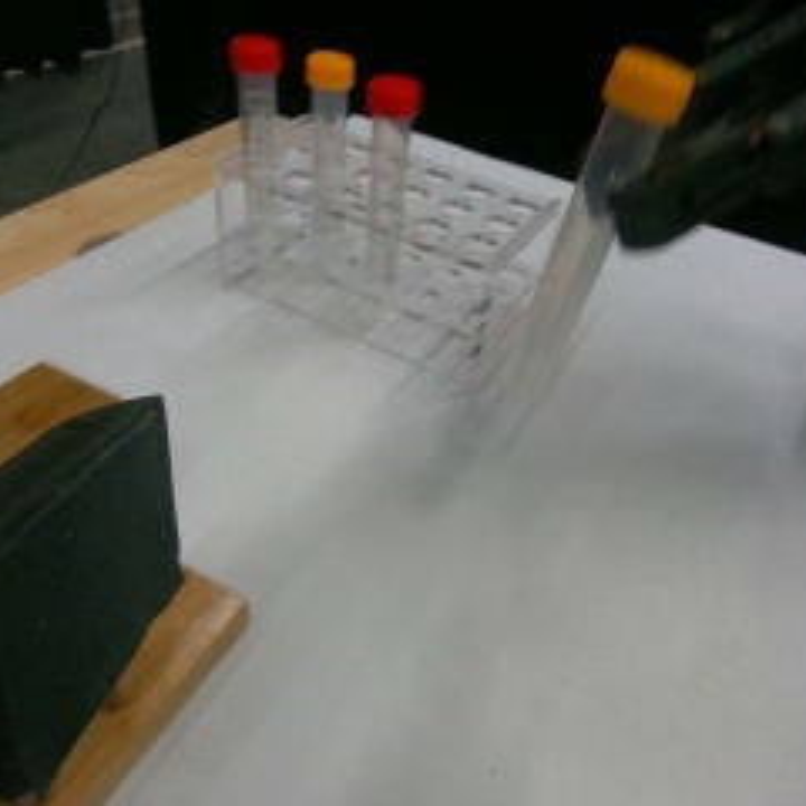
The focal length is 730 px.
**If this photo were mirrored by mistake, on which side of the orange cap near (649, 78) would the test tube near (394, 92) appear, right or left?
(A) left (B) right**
B

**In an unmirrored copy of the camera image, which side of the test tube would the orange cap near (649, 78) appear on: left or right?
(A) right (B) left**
A

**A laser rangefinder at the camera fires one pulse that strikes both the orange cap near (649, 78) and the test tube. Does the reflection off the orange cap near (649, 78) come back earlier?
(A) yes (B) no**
A

